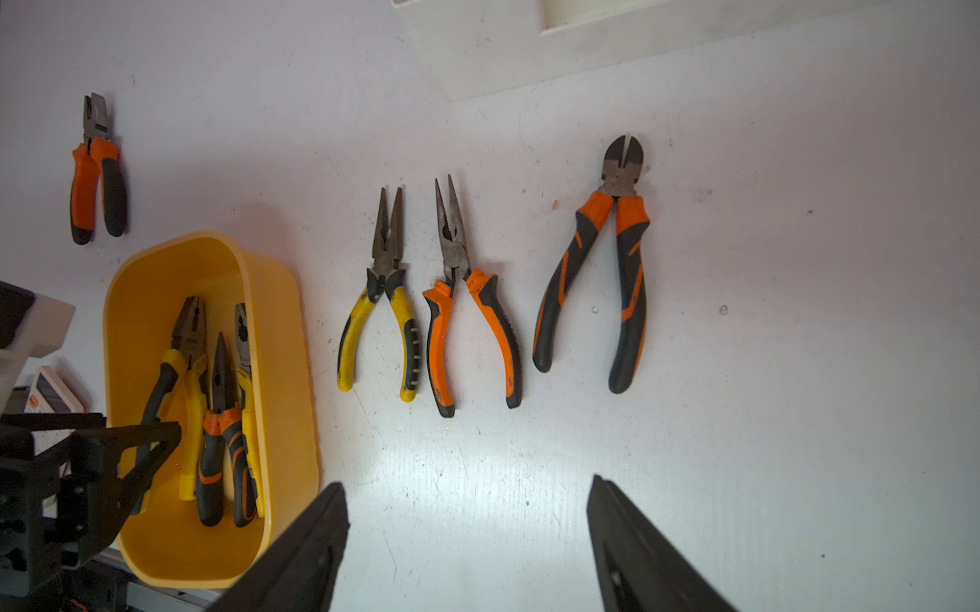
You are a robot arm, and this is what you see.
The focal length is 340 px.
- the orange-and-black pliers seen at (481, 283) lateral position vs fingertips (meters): 0.001 right
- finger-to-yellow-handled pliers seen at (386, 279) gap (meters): 0.213
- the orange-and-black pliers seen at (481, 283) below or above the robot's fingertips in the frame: above
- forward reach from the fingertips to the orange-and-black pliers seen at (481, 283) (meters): 0.165
